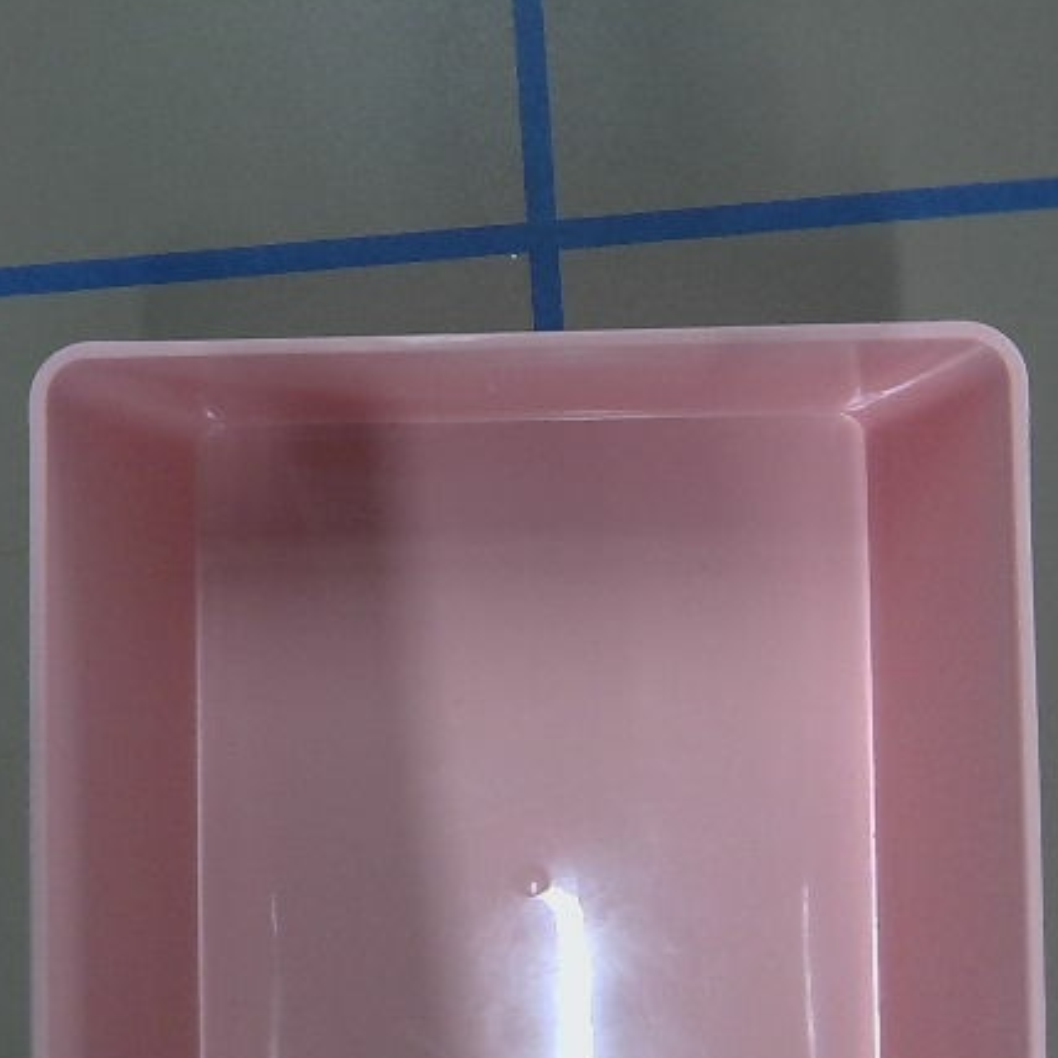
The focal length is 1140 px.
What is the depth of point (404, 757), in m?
0.380
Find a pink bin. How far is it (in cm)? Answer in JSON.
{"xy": [537, 705], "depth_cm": 37.8}
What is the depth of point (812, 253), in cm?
38.1
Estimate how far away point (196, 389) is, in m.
0.330
